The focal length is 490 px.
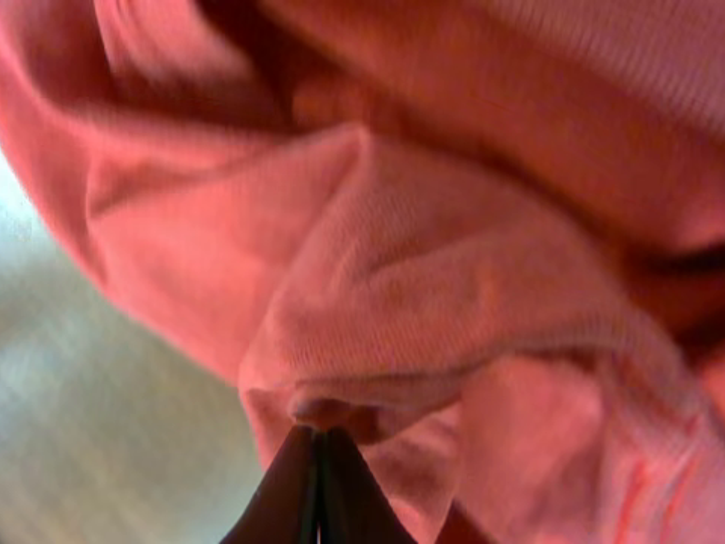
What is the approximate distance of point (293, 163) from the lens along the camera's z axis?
96 millimetres

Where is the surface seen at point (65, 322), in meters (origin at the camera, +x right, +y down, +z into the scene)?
(-0.151, 0.026, 0.235)

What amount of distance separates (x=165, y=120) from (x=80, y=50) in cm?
2.3

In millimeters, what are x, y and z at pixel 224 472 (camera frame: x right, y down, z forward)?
(-66, 95, 227)

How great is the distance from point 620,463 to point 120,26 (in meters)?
0.130

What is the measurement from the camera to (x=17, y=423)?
26.9 cm

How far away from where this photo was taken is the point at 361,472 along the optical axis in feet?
0.237

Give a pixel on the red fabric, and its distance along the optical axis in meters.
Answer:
(444,302), 0.088 meters

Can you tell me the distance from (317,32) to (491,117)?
0.036 metres

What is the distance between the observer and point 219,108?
0.329 feet

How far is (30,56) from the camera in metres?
0.095

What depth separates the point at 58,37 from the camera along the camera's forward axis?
0.096 m

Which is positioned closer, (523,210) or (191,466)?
(523,210)

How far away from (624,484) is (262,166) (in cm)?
9.6

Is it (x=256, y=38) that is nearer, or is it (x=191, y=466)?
(x=256, y=38)

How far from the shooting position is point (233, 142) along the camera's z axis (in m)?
0.098

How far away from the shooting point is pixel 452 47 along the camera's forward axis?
8.7cm

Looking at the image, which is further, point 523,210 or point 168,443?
point 168,443
